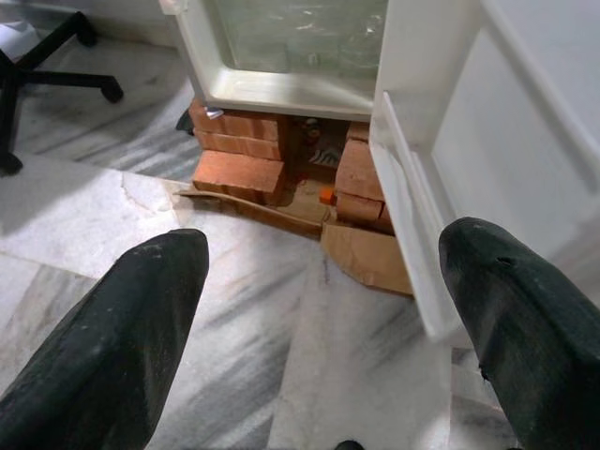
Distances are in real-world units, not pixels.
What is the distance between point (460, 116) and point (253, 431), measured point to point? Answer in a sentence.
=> In the real scene, point (460, 116) and point (253, 431) are separated by 637mm, point to point.
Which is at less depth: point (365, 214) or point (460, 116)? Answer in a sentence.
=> For point (365, 214) versus point (460, 116), closer to the camera is point (460, 116).
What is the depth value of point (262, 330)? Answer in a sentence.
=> The distance from the camera to point (262, 330) comes out to 789mm.
